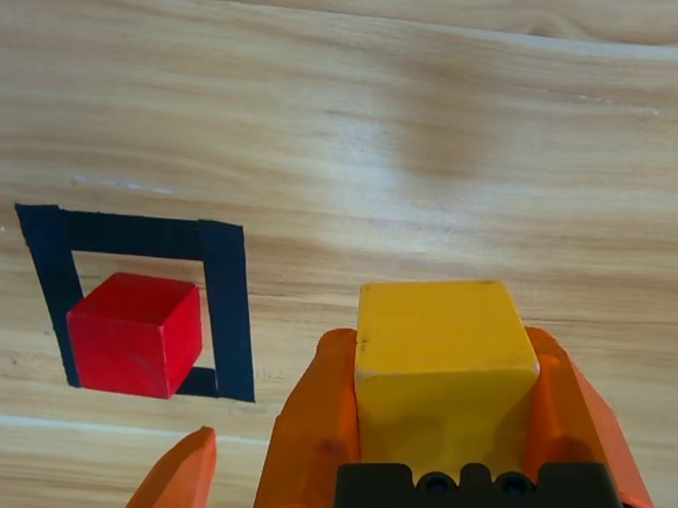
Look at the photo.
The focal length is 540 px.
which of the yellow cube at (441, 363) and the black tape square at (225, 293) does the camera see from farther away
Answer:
The black tape square is farther.
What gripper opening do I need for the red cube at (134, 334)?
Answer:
Maybe 0.059 m.
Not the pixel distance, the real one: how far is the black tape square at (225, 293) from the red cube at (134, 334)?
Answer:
That's roughly 0.048 m.
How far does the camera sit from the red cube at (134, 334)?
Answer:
About 0.222 m.
